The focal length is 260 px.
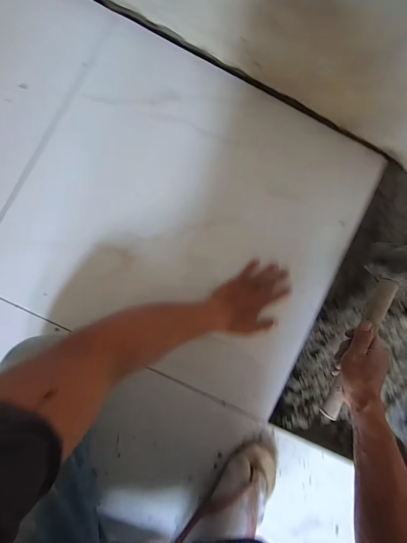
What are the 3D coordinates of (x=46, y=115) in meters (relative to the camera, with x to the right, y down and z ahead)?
(-0.288, -0.290, 0.479)

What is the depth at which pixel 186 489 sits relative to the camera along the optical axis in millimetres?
530

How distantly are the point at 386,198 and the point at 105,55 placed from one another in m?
0.630

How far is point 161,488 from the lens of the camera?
1.762ft

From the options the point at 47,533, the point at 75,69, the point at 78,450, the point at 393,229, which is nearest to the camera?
the point at 47,533

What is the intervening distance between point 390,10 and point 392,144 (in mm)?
224

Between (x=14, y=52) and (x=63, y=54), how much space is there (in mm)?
86

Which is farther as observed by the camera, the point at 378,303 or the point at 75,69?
the point at 75,69

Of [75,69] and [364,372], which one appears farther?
[75,69]

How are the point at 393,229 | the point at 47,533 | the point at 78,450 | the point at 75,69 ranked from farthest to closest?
the point at 393,229 → the point at 75,69 → the point at 78,450 → the point at 47,533

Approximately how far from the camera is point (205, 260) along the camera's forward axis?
882mm

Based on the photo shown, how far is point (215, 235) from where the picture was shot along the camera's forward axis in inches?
33.90

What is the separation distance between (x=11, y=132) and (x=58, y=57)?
0.541ft

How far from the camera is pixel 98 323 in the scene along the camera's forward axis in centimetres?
27.5

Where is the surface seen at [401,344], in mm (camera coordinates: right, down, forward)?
(418, 149, 551)

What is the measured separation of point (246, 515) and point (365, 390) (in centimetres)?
31.3

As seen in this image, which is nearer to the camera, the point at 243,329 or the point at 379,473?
the point at 379,473

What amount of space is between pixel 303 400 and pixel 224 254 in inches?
18.77

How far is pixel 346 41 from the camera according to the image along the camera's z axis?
328mm

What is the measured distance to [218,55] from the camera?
452 millimetres

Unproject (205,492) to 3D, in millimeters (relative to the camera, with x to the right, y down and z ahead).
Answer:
(6, 400, 518)

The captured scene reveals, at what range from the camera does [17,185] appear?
1.603ft

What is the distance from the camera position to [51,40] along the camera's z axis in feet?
1.550
